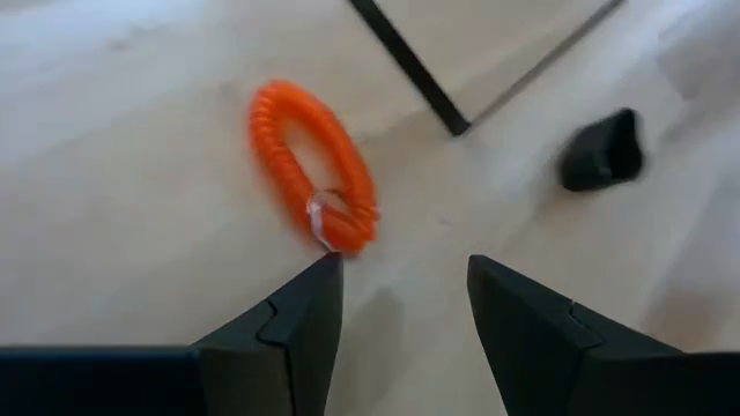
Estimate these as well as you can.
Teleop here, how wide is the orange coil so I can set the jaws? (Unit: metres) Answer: 0.029 metres
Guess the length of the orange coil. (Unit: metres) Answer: 0.064 metres
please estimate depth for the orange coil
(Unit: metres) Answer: 0.127 metres
